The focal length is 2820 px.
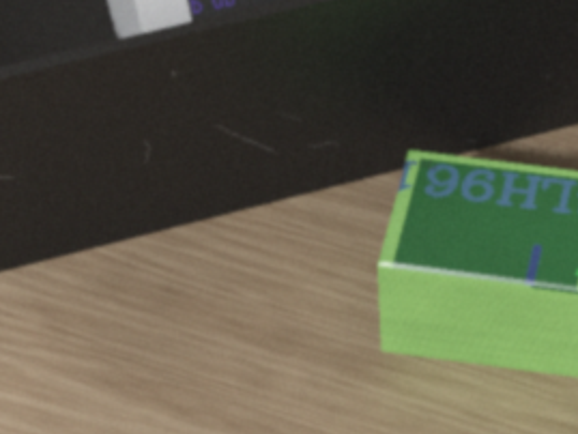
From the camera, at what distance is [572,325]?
0.778 m

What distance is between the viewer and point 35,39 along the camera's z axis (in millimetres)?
898

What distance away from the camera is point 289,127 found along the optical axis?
0.828 metres

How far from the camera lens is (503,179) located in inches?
31.38
